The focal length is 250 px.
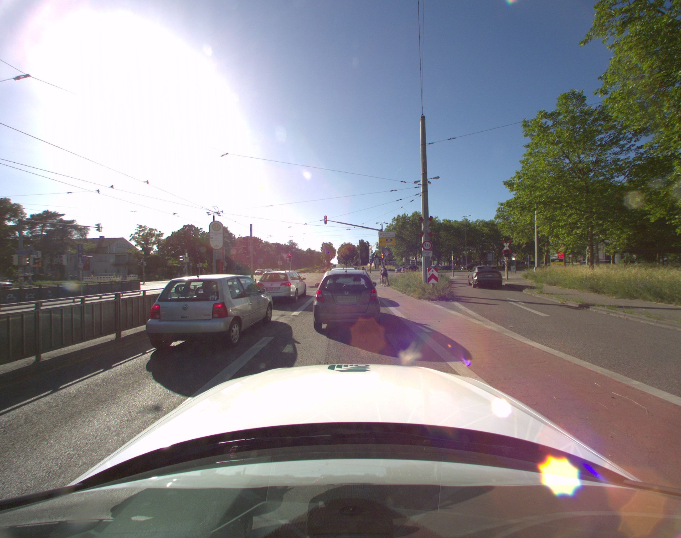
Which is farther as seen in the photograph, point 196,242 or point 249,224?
point 196,242

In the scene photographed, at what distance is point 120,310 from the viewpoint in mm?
5680

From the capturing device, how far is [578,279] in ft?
46.6

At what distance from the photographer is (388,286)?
19772 millimetres

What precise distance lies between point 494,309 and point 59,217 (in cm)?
9966

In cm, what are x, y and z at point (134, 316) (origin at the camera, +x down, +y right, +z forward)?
(116, -502, 606)

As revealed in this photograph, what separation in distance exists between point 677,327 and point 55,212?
105409 millimetres

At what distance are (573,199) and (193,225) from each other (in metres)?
74.2

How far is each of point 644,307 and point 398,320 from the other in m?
8.34

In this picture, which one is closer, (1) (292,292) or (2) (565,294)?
(1) (292,292)

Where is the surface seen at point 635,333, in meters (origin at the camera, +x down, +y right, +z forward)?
(1.48, 6.63, 5.81)

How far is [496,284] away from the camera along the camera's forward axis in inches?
685

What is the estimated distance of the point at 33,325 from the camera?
4123mm

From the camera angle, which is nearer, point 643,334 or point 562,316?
point 643,334

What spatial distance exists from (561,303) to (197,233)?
75.2m

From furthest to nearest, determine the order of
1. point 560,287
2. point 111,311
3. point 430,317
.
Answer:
1. point 560,287
2. point 430,317
3. point 111,311

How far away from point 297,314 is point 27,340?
5.75 meters

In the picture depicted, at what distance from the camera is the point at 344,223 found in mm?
28138

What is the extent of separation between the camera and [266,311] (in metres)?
7.19

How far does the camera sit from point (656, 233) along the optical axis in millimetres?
39759

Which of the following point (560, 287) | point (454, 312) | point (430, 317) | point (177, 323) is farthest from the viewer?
point (560, 287)

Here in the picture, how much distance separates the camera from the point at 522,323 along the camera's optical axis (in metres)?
6.93

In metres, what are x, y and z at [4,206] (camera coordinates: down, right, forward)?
(-13.75, -77.24, 57.67)
